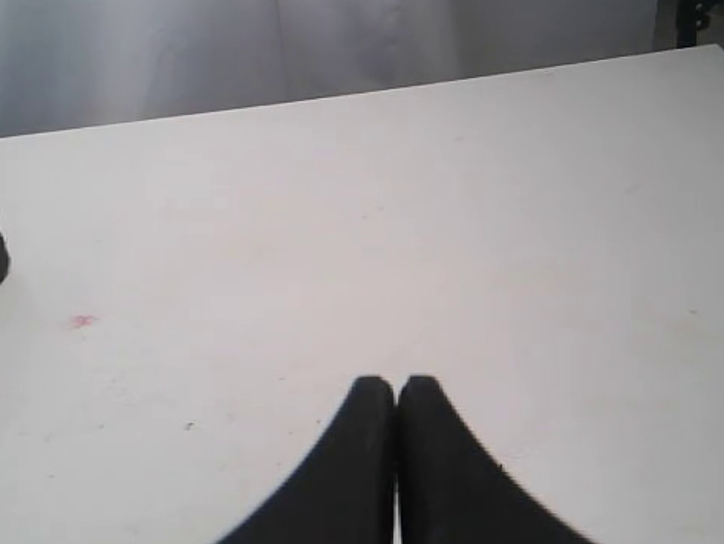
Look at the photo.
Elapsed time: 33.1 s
Compute the norm of the vector from the point at column 623, row 172 to the table at column 539, row 203. 0.067 meters
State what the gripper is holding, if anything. The gripper doesn't appear to be holding anything.
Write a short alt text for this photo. Dark gripper over a marked white surface
From where the camera sits, does the point at column 296, row 360 lie nearer than the table at column 539, row 203? Answer yes or no. Yes
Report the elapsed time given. The elapsed time is 33.1 s.
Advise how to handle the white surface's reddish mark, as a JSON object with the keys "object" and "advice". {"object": "reddish mark", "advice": "Don't try to grasp it, as it looks like a flat stain; wipe it gently with a damp cloth if it needs cleaning."}
